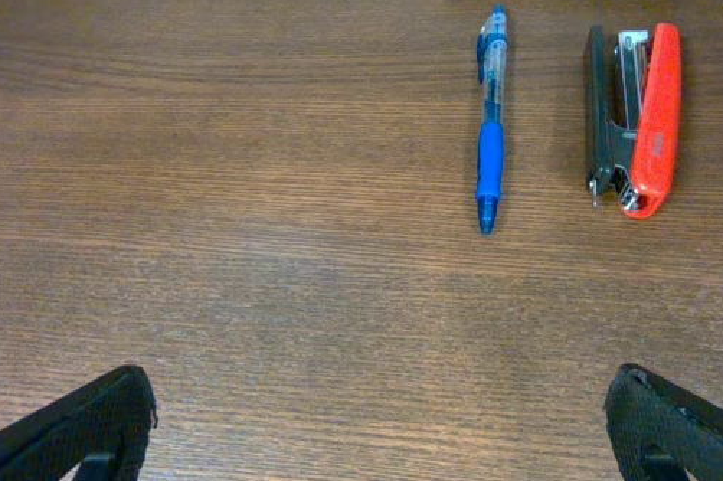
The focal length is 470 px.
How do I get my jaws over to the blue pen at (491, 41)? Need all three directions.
Right: 5.7 centimeters / up: 5.0 centimeters / forward: 19.8 centimeters.

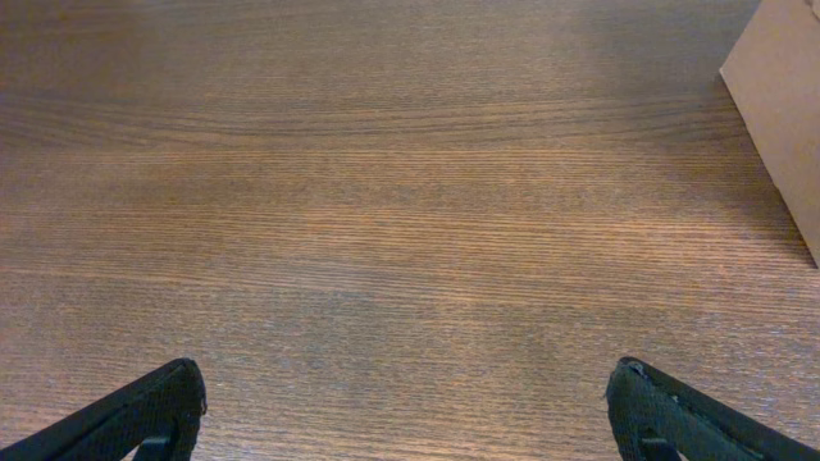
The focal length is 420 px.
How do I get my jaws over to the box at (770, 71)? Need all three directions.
Right: 18.0 centimeters / up: 5.4 centimeters / forward: 15.0 centimeters.

